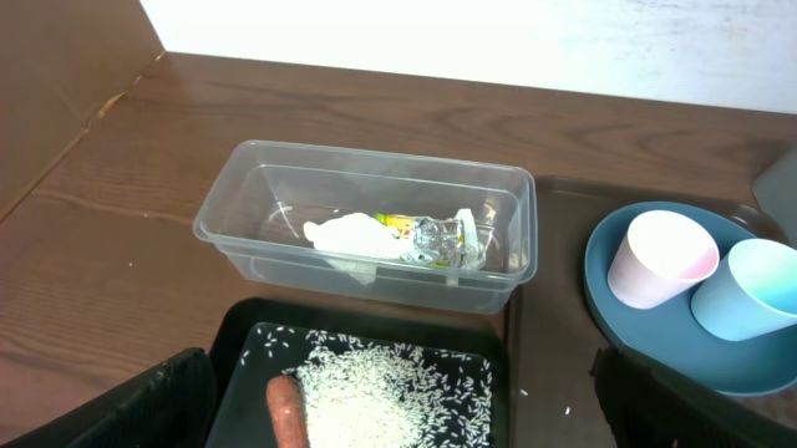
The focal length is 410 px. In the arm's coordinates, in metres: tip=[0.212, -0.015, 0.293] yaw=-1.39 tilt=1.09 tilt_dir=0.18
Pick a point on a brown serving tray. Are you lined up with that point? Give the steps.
Brown serving tray: pixel (554, 341)
Where the gripper would land if lowered vertically: below the image
Error right in the image ~ 0.155 m
Error up in the image ~ 0.113 m
Image right, in the arm's axes = (cos(yaw), sin(yaw)) = (cos(-1.39), sin(-1.39)) = (0.180, -0.984)
Image up, in the arm's axes = (-sin(yaw), cos(yaw)) = (0.984, 0.180)
Move = error right * image right + error up * image up = 0.155 * (0.180, -0.984) + 0.113 * (0.984, 0.180) = (0.139, -0.132) m
Goal = tip + move = (0.212, -0.015) + (0.139, -0.132) = (0.351, -0.147) m
Distance to move = sqrt(0.139**2 + (-0.132)**2) = 0.192 m
Lined up (within 0.02 m)? 0.192 >= 0.02, so no
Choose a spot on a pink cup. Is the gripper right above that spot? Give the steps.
Pink cup: pixel (668, 253)
Where the gripper would land if lowered vertically: below the image
Error right in the image ~ 0.253 m
Error up in the image ~ 0.174 m
Image right, in the arm's axes = (cos(yaw), sin(yaw)) = (cos(-1.39), sin(-1.39)) = (0.180, -0.984)
Image up, in the arm's axes = (-sin(yaw), cos(yaw)) = (0.984, 0.180)
Move = error right * image right + error up * image up = 0.253 * (0.180, -0.984) + 0.174 * (0.984, 0.180) = (0.217, -0.218) m
Goal = tip + move = (0.212, -0.015) + (0.217, -0.218) = (0.429, -0.233) m
Distance to move = sqrt(0.217**2 + (-0.218)**2) = 0.308 m
Lined up (within 0.02 m)? 0.308 >= 0.02, so no
